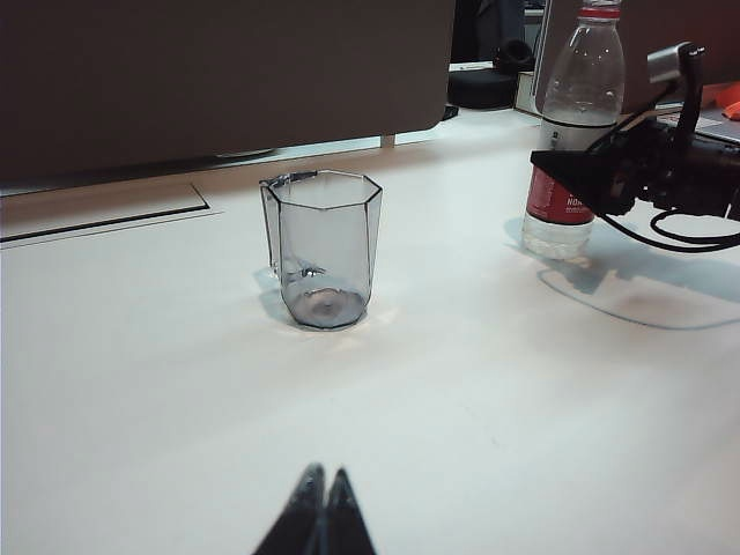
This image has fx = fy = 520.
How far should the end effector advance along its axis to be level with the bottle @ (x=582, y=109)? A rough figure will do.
39 centimetres.
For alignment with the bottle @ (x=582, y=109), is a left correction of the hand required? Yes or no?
No.
